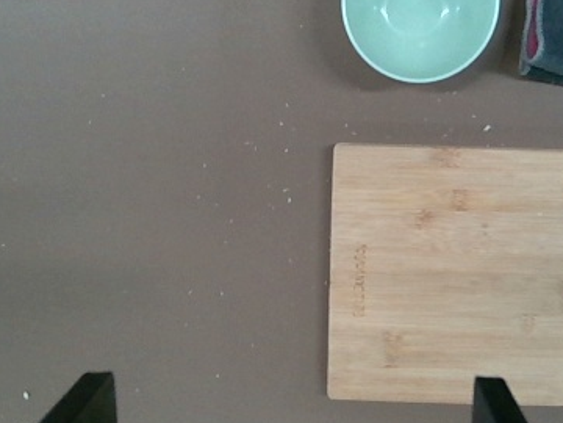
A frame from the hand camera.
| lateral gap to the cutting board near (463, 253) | 12.3 centimeters to the right |
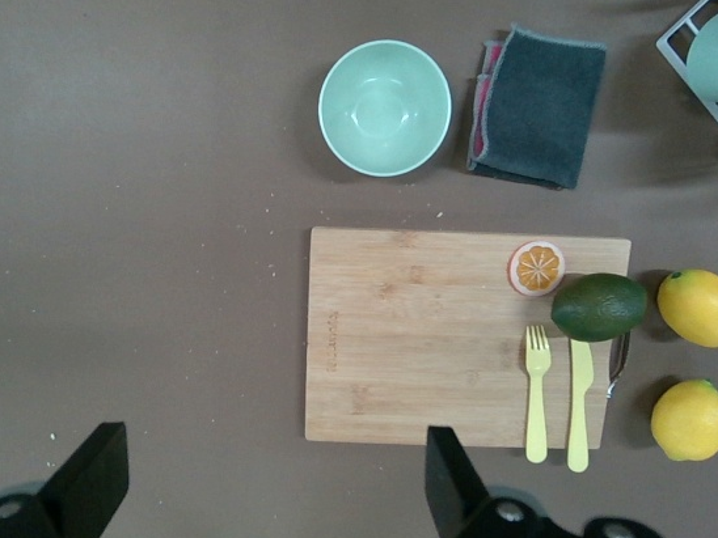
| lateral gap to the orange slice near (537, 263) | 24.1 centimeters to the right |
